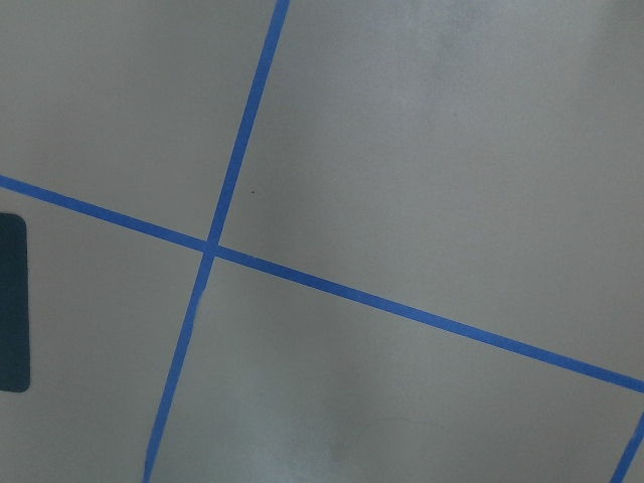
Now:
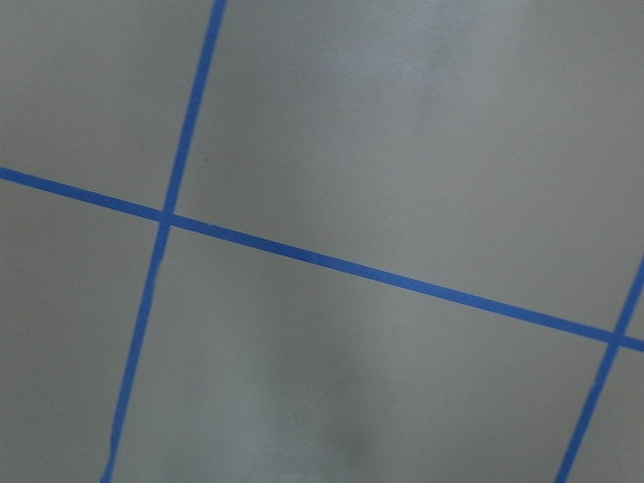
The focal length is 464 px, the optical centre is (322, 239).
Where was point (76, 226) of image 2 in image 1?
[118, 251]
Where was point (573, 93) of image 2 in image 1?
out of view
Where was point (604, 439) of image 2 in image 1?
out of view
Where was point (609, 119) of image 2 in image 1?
out of view
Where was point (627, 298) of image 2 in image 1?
out of view
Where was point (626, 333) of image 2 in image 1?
out of view
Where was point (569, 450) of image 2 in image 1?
out of view
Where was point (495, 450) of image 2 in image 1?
out of view
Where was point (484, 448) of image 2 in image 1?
out of view
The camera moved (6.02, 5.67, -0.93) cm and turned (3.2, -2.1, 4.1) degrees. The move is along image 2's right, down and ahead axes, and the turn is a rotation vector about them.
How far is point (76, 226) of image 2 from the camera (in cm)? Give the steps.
Same point in image 1: (118, 251)
Lens distortion: small
Without the rotation = (118, 251) rotated by (-3.2, 2.1, -4.1) degrees = (140, 290)
Parallax in x = 140 - 76 = 64 px
Pixels from centre = 140 - 322 = -182 px
Depth = (focal length * move right - pixels from centre * move ahead) / parallax = (464 * 6.02 - (-182) * (-0.93)) / 64 = (2793.28 - 169.26) / 64 = 2624.02 / 64 = 41.0 cm
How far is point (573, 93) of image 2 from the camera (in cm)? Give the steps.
Same point in image 1: out of view, so can't triangulate
Estimated depth: about 38.5 cm
